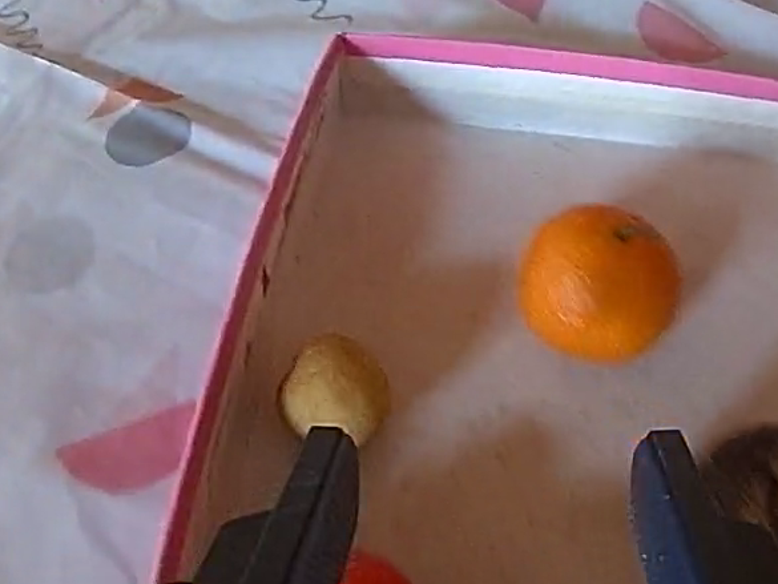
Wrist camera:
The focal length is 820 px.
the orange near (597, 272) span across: 3.9 centimetres.
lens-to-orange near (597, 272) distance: 18.8 centimetres.
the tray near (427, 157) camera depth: 24.9 centimetres.
